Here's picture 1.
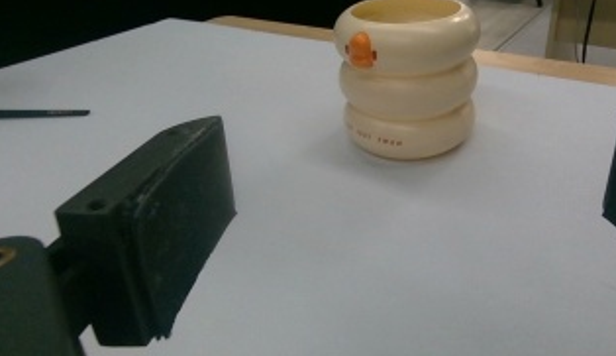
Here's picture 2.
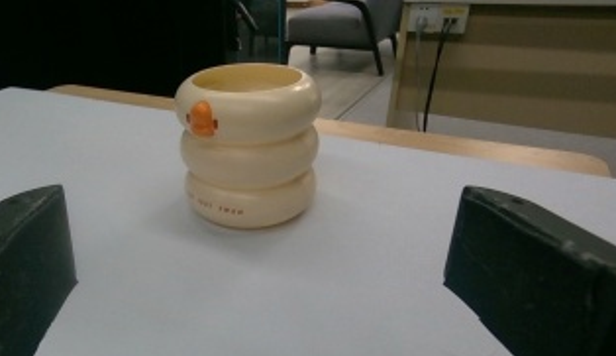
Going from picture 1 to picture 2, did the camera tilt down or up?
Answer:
Up
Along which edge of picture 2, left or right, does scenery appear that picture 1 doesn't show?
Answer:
Right
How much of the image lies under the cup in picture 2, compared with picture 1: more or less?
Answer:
Less
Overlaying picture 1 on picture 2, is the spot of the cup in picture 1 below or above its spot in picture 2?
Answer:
Above
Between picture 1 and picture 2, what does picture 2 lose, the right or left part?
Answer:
Left
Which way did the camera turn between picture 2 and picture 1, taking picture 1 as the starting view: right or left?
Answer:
Right
